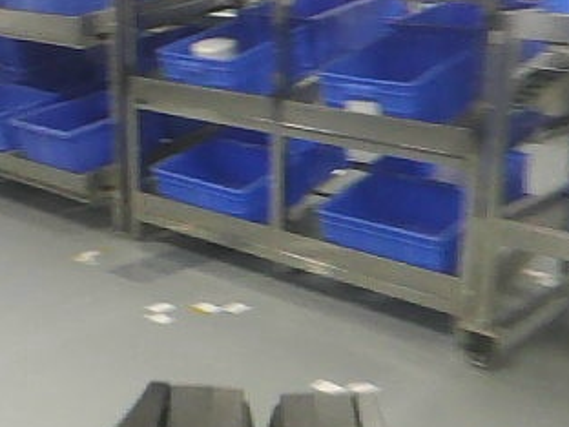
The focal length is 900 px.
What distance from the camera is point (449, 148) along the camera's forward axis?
187.3 centimetres

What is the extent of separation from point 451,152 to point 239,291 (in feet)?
2.927

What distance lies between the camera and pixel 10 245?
2.924 meters

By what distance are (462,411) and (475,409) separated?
2.8 centimetres

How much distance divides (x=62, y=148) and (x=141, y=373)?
1014 millimetres

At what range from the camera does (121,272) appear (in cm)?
272.9

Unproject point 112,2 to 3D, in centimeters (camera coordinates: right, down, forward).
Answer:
(-51.5, -62.8, 265.7)

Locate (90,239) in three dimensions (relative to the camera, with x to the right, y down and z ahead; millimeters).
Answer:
(-649, 88, 2948)

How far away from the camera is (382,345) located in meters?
2.268

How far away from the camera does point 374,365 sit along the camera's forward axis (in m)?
2.169

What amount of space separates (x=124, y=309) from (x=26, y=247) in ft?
1.974

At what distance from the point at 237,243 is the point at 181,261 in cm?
35.3

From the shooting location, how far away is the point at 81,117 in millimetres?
3220

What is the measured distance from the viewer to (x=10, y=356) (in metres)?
2.205

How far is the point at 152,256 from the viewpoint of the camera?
283.4cm

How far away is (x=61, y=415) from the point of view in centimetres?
198.0

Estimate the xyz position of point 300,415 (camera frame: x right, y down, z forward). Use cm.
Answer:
(0.2, 2.3, 9.9)
